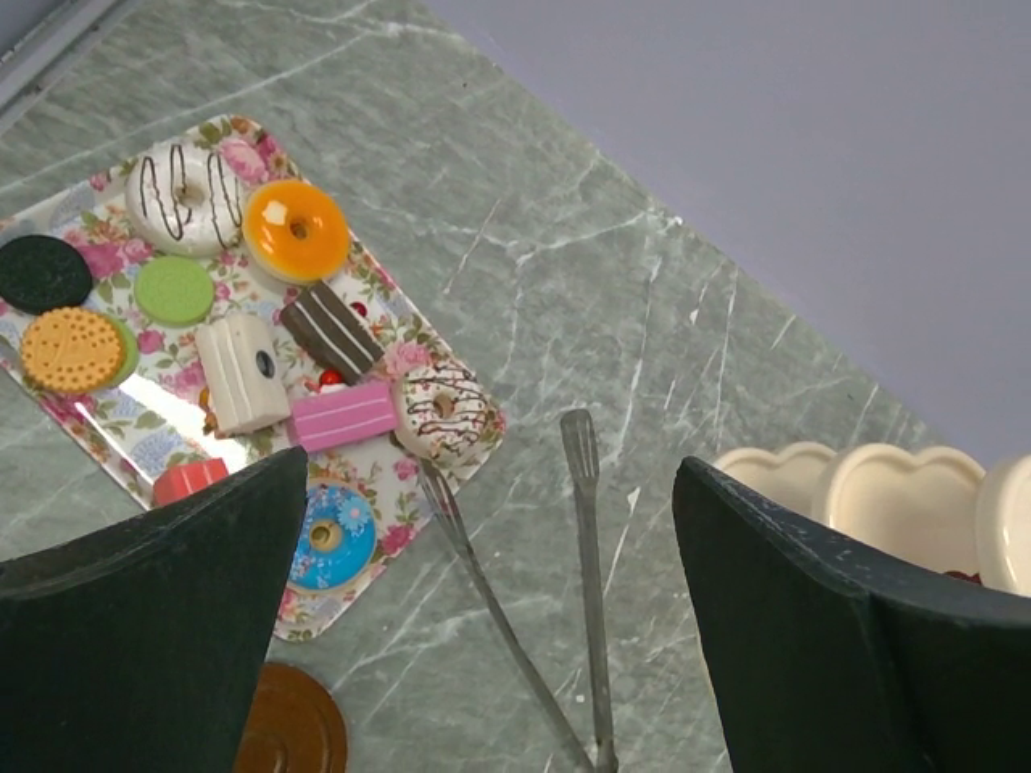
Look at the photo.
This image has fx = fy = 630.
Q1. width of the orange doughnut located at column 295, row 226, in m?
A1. 0.067 m

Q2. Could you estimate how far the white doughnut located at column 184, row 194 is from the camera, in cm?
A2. I'd estimate 38.7 cm.

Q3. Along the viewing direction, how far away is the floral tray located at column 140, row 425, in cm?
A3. The floral tray located at column 140, row 425 sits about 37.0 cm away.

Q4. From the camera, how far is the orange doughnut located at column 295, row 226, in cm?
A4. Estimated at 41.7 cm.

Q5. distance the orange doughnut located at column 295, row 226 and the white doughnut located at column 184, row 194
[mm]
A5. 68 mm or so.

